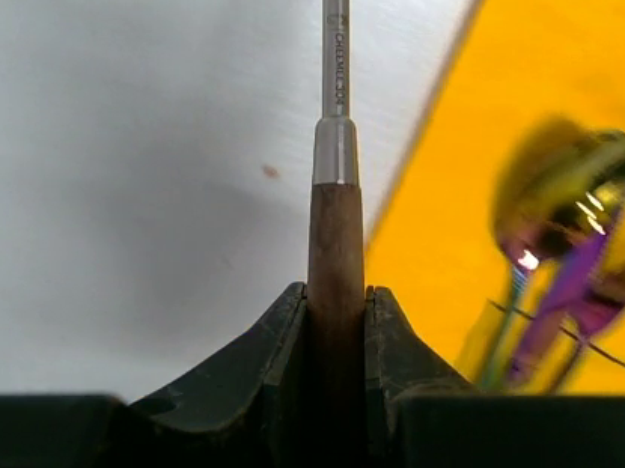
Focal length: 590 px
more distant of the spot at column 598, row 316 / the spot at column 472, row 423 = spot at column 598, row 316
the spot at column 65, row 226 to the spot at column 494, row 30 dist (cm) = 15.5
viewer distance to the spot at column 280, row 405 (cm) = 8.5
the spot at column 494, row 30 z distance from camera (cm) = 18.5
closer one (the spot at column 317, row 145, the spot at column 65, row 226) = spot at column 317, row 145
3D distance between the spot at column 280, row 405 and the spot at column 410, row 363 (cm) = 2.2
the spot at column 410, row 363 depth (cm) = 9.2
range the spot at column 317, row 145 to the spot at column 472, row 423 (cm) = 10.3
